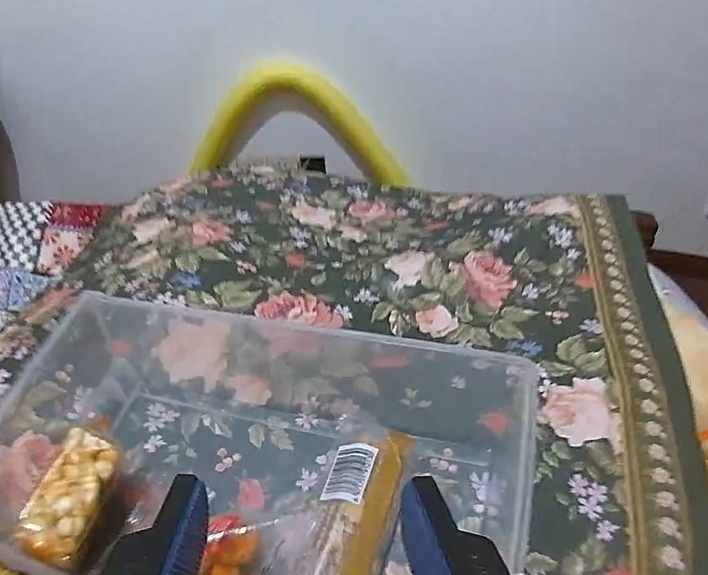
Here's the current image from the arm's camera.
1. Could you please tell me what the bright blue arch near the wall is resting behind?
The arch is actually yellow, not blue, and it stands behind the flower-patterned cloth.
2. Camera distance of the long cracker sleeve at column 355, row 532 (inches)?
about 8.1 in
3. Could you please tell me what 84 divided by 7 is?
84 divided by 7 is 12.
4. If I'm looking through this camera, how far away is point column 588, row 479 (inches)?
about 10.2 in
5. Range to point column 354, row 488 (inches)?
about 8.7 in
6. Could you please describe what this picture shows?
A gripper with two dark fingers is over a clear plastic container of wrapped snack-like items on a floral cloth, with a curved tube-like object behind it against a pale wall.
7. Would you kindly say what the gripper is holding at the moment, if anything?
Nothing, as far as can be seen.
